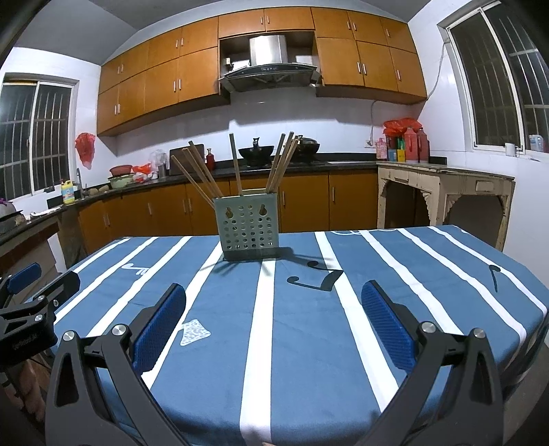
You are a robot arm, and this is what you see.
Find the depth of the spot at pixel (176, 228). 69.5 in
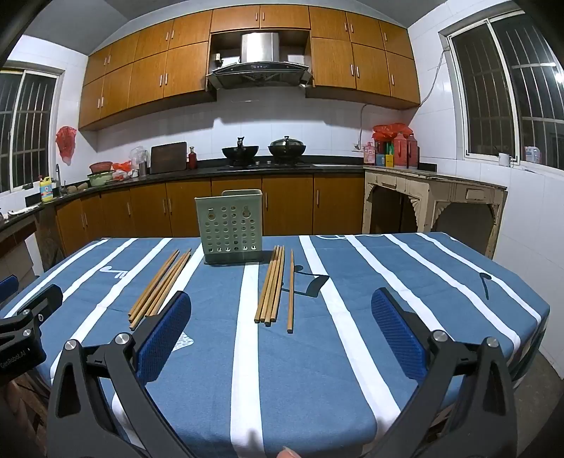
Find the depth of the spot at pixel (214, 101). 73.1 in
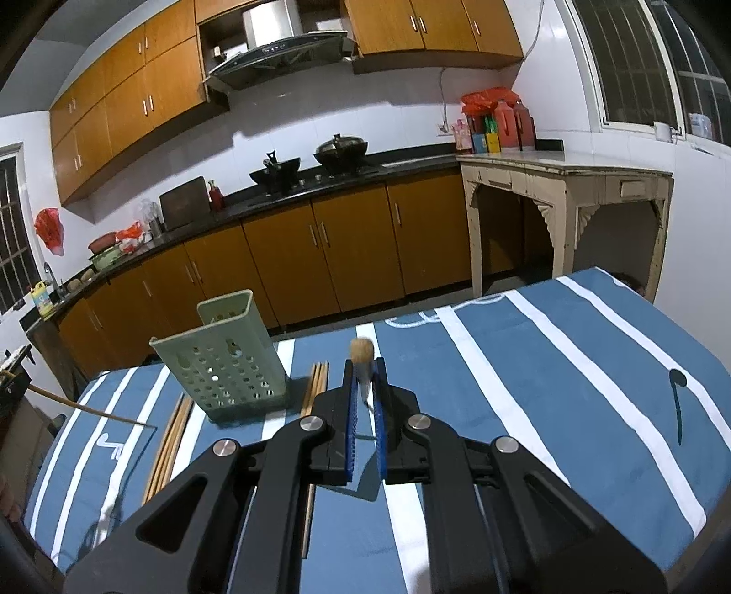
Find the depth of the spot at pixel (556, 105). 45.2 in
